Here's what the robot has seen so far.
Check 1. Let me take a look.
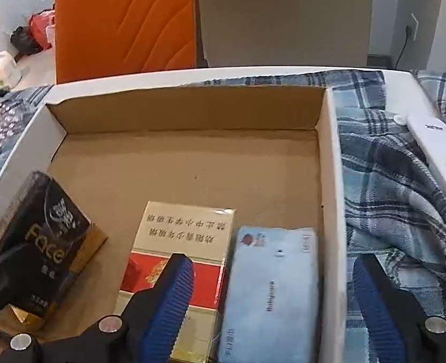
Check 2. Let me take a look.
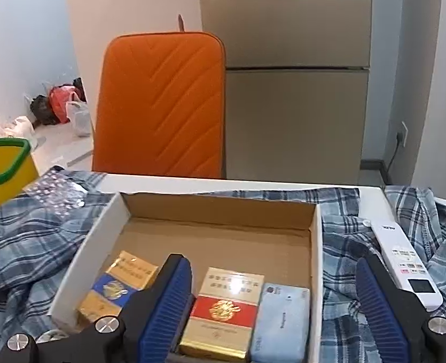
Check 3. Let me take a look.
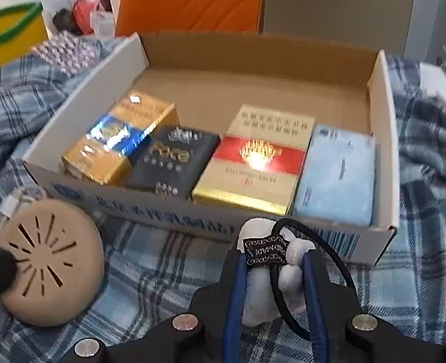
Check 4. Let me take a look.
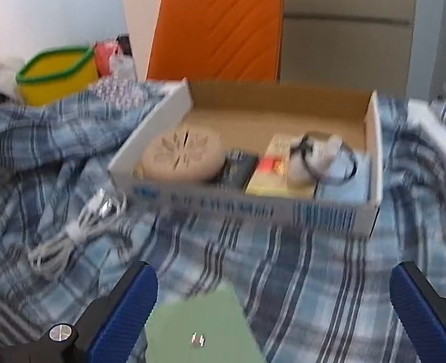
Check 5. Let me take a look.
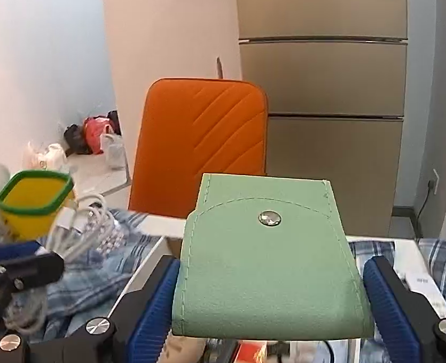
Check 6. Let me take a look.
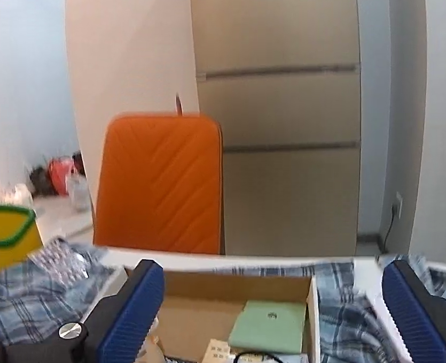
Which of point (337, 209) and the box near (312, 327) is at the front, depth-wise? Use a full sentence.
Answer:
Checking point (337, 209) against the box near (312, 327), the one with less depth is the box near (312, 327).
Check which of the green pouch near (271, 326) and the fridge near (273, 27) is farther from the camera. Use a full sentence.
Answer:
Measured from the camera, the farther of the green pouch near (271, 326) and the fridge near (273, 27) is the fridge.
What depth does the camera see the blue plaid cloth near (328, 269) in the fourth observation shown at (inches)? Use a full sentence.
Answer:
Along the camera's viewing axis, the blue plaid cloth near (328, 269) in the fourth observation shown is 8.9 inches out.
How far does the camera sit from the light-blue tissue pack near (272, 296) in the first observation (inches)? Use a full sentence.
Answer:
Relative to the camera, the light-blue tissue pack near (272, 296) in the first observation sits at a depth of 5.8 inches.
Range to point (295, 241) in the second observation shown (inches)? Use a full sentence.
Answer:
The camera is separated from point (295, 241) in the second observation shown by 13.7 inches.
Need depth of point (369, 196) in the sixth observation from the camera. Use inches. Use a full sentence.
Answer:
The distance between the camera and point (369, 196) in the sixth observation comes out to 61.3 inches.
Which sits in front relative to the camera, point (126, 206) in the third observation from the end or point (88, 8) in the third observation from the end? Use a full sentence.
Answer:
Of point (126, 206) in the third observation from the end and point (88, 8) in the third observation from the end, the one in front from the camera's view is point (126, 206) in the third observation from the end.
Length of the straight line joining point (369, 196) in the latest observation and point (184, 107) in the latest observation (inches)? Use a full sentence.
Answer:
A string stretched from point (369, 196) in the latest observation to point (184, 107) in the latest observation would measure 40.8 inches.
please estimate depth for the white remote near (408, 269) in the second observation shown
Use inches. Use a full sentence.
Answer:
The white remote near (408, 269) in the second observation shown has a depth from the camera of 10.4 inches.
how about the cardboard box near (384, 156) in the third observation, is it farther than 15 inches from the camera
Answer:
nope
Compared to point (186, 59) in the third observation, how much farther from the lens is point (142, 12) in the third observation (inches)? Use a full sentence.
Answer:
Point (142, 12) in the third observation is more remote from the camera than point (186, 59) in the third observation by 12.1 inches.
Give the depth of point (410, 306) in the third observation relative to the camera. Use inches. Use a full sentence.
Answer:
Looking through the camera, point (410, 306) in the third observation is about 5.3 inches away.
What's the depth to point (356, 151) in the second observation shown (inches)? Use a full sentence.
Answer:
In camera coordinates, point (356, 151) in the second observation shown has a depth of 41.9 inches.
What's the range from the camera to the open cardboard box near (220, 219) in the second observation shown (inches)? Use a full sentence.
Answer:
From where the picture was taken, the open cardboard box near (220, 219) in the second observation shown is about 14.8 inches away.
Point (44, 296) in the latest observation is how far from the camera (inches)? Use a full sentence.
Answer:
From where the picture was taken, point (44, 296) in the latest observation is about 15.0 inches away.
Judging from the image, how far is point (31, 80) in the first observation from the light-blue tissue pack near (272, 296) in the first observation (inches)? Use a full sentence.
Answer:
A string stretched from point (31, 80) in the first observation to the light-blue tissue pack near (272, 296) in the first observation would measure 99.9 inches.
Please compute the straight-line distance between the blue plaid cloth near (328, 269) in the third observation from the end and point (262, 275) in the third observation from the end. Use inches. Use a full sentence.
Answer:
The blue plaid cloth near (328, 269) in the third observation from the end and point (262, 275) in the third observation from the end are 2.0 inches apart.
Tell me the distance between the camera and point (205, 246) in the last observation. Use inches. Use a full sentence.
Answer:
The image puts point (205, 246) in the last observation at a depth of 24.6 inches.
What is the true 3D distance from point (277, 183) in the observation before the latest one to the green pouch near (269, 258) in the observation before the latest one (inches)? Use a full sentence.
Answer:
A string stretched from point (277, 183) in the observation before the latest one to the green pouch near (269, 258) in the observation before the latest one would measure 2.0 inches.
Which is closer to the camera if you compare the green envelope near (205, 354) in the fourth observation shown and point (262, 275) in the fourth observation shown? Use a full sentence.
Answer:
Out of the green envelope near (205, 354) in the fourth observation shown and point (262, 275) in the fourth observation shown, closest to the camera is the green envelope near (205, 354) in the fourth observation shown.
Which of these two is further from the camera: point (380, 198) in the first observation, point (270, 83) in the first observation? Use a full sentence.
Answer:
From the camera's viewpoint, the farther of point (380, 198) in the first observation and point (270, 83) in the first observation is point (270, 83) in the first observation.
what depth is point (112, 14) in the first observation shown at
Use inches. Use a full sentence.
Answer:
Point (112, 14) in the first observation shown has a depth from the camera of 19.2 inches.
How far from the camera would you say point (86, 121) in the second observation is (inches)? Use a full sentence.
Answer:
Point (86, 121) in the second observation sits 91.9 inches from the camera.
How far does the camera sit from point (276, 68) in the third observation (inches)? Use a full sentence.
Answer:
Along the camera's viewing axis, point (276, 68) in the third observation is 11.3 inches out.
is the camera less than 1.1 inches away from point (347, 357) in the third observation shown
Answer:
nope
